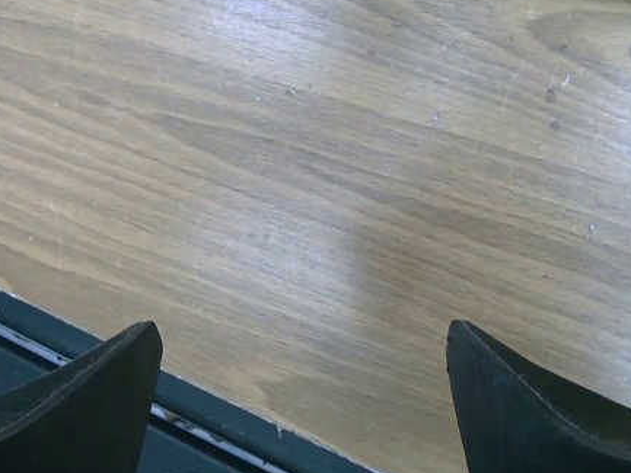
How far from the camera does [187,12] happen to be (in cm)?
24.3

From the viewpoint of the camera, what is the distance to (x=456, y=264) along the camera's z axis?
0.716ft

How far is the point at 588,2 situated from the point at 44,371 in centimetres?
29.4

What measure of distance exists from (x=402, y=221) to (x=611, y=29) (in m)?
0.097

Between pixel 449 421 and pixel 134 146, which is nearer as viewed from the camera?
pixel 449 421

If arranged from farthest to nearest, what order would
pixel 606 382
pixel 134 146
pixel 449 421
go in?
pixel 134 146
pixel 449 421
pixel 606 382

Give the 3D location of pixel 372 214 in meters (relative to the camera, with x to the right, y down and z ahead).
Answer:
(0.022, -0.008, 0.227)

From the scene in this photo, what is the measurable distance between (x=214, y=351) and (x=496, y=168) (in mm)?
143

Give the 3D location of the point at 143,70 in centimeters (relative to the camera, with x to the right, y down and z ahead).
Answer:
(-7.5, -7.2, 25.3)

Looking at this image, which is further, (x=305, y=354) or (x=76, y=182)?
(x=76, y=182)

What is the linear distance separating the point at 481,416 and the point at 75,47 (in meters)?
0.239

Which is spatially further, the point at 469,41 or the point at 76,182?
the point at 76,182

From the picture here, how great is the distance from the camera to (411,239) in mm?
223

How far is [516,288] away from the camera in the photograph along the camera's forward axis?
0.212 meters

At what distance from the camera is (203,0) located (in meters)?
0.240

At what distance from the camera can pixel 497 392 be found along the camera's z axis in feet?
0.337

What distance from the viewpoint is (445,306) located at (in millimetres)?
221

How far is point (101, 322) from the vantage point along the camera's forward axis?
0.898 ft

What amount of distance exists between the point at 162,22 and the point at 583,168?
0.179 meters

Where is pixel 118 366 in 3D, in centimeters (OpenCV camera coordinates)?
(-4.1, 2.7, 11.9)

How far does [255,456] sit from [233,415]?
0.021 m

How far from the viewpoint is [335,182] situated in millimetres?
230

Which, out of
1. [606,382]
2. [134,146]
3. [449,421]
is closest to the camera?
[606,382]
